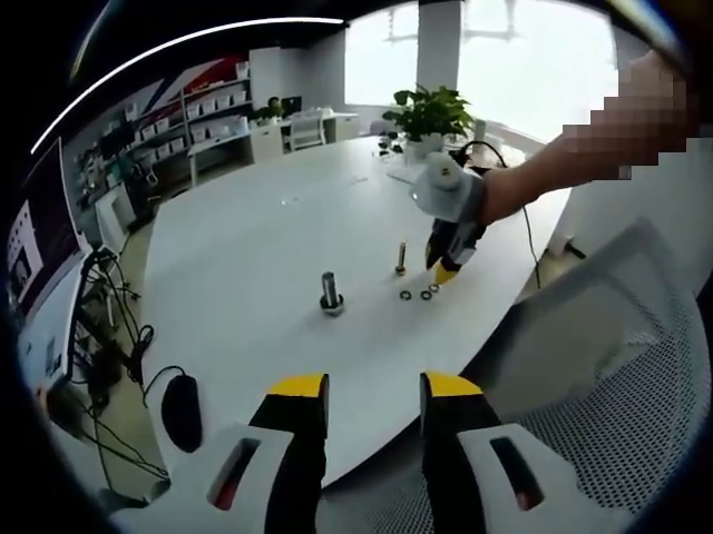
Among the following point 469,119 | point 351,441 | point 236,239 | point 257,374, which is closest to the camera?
point 351,441

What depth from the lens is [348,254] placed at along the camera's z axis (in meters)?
0.44

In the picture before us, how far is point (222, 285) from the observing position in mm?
377

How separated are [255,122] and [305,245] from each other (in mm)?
3565

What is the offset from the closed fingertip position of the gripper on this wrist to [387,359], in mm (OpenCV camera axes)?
(25, 68, 162)

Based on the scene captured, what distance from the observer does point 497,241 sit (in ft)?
1.59

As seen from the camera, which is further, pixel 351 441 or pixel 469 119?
pixel 469 119

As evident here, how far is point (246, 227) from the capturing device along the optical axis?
0.52 meters

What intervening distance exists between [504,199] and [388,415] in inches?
11.48

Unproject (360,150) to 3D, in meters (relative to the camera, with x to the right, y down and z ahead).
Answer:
(-0.046, -0.570, 1.042)

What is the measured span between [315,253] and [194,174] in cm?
317.1

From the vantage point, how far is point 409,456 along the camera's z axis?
0.19 m

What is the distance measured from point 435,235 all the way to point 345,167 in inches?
24.09

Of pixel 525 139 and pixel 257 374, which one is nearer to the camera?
pixel 257 374

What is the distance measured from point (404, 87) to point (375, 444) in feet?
12.87

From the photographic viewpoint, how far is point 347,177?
75.0 centimetres

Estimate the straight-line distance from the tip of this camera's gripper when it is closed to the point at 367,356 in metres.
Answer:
0.18

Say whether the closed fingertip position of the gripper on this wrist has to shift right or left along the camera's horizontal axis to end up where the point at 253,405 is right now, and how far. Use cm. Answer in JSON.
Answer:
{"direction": "left", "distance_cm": 14.1}

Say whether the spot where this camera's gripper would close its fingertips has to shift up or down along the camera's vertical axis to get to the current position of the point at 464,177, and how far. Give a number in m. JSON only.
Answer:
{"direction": "up", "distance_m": 0.152}

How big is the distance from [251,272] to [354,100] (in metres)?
4.53

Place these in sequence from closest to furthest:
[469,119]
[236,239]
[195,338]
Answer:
[195,338] < [236,239] < [469,119]

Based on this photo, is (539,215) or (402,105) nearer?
(539,215)

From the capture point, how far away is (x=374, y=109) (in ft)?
11.23

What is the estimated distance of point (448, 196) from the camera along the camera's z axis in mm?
242

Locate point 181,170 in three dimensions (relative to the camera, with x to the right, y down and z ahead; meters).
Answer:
(-3.956, -2.041, 3.412)

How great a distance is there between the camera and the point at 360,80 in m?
3.29

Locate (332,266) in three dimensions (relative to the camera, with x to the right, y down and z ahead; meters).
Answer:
(-0.067, -0.003, 0.417)
